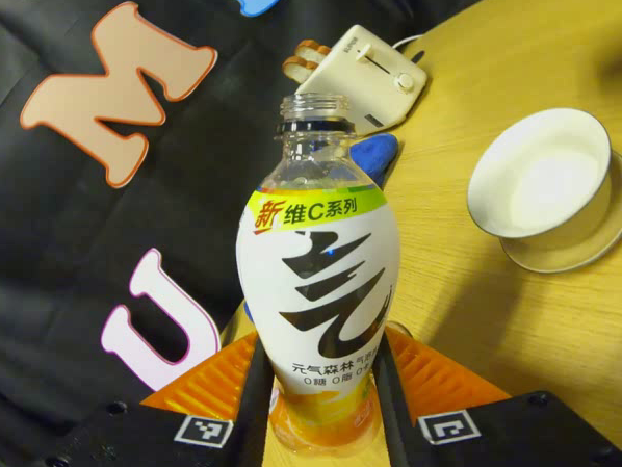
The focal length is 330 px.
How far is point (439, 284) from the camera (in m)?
0.23
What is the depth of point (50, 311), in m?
0.49
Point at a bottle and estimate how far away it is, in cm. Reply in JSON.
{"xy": [315, 244], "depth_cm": 9.3}
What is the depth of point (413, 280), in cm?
25.8
